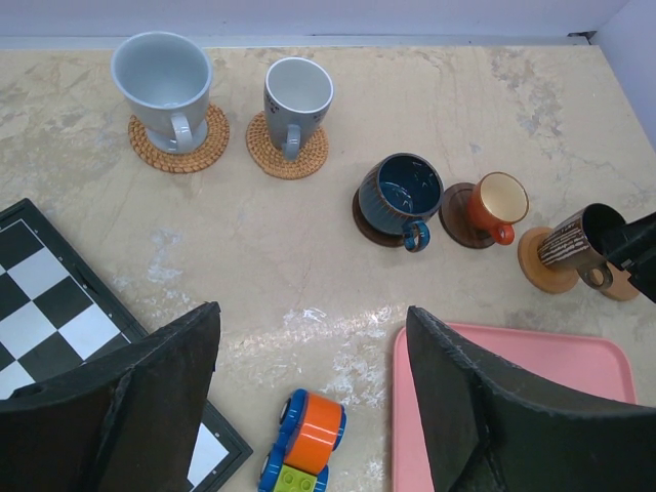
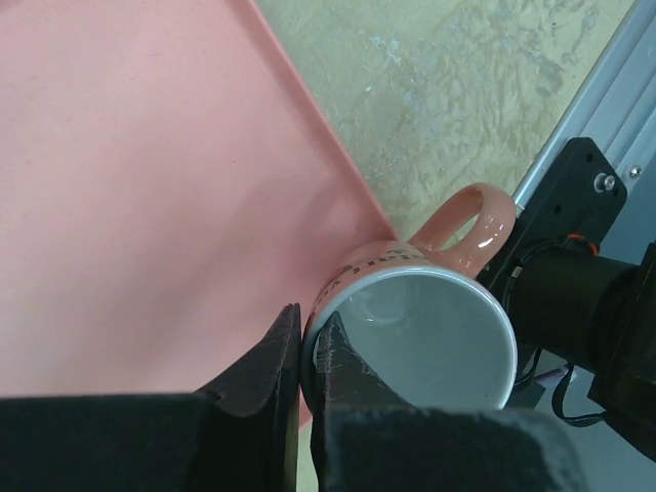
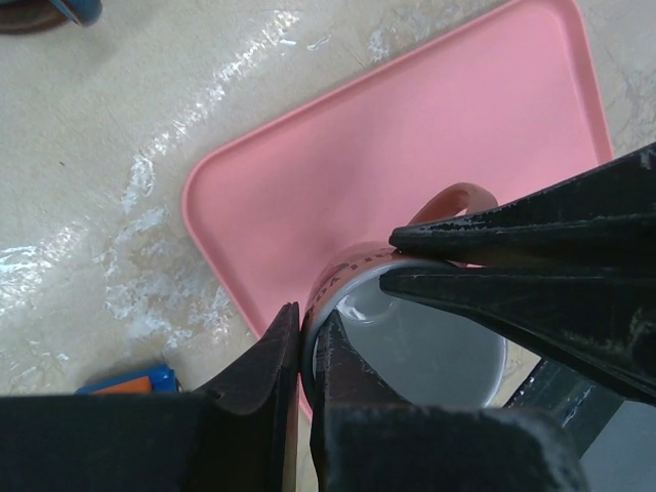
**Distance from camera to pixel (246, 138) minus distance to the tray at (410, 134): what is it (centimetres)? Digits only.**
-4.2

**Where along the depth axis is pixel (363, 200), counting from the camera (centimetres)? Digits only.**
26.3

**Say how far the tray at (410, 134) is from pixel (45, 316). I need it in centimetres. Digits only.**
24.2

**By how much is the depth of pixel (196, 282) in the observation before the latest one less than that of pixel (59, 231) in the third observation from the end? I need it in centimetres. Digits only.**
20.8

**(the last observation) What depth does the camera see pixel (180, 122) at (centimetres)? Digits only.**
22.1

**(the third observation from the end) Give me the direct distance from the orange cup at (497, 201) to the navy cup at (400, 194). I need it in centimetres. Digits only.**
11.1

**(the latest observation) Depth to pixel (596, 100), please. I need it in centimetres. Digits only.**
30.3

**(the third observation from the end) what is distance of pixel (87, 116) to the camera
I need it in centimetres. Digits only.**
43.4

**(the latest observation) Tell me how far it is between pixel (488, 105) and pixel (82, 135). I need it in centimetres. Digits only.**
25.6

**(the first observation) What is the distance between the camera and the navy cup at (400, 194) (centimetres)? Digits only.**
48.4

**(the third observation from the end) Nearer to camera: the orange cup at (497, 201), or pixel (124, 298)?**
pixel (124, 298)

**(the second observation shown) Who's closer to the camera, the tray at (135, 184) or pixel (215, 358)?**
tray at (135, 184)

